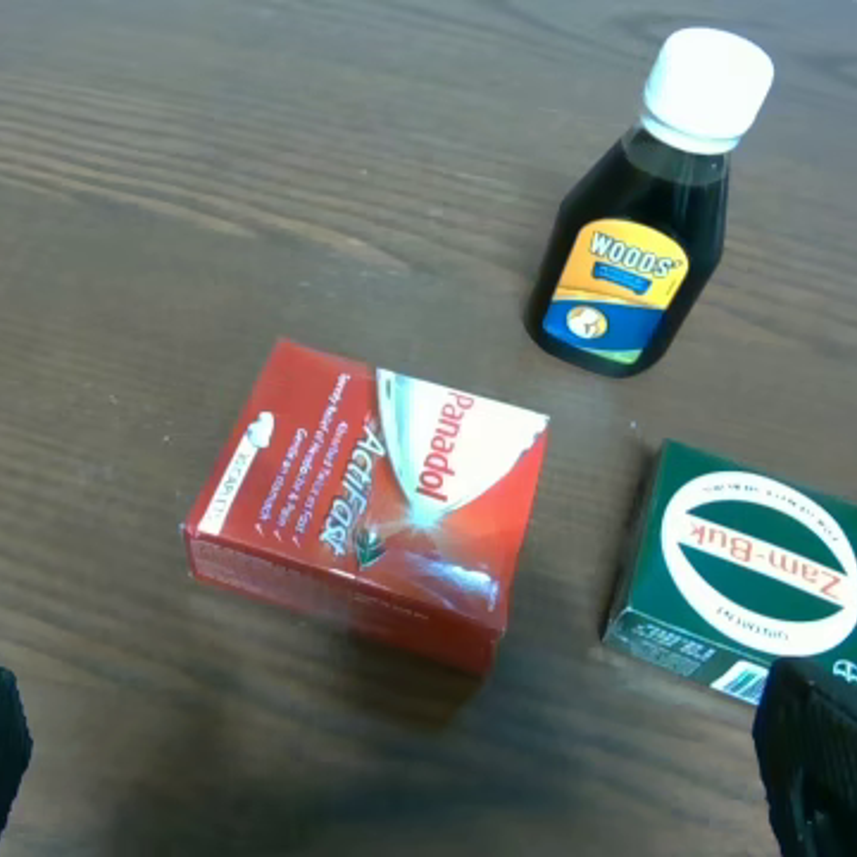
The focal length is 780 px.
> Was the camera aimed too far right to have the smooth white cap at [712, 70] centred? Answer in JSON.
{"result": "no"}
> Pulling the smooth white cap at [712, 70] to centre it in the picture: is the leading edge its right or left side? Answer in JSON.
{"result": "left"}
